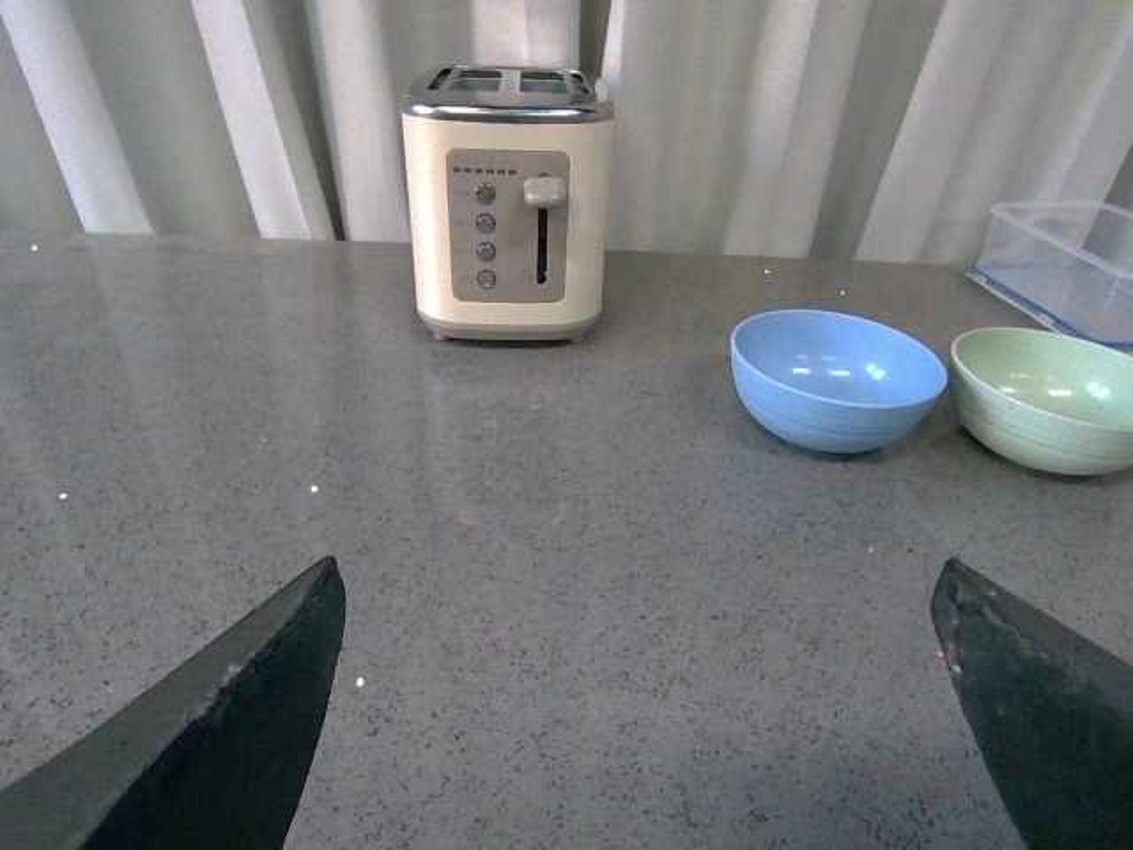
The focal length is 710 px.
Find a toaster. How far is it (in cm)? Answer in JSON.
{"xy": [508, 146], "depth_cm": 48.0}
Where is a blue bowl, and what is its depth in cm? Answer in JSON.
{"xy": [836, 381], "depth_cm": 50.8}
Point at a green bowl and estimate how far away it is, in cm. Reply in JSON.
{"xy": [1024, 417], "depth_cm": 41.8}
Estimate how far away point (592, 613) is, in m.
0.336
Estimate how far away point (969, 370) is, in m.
0.450
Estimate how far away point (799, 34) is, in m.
0.654
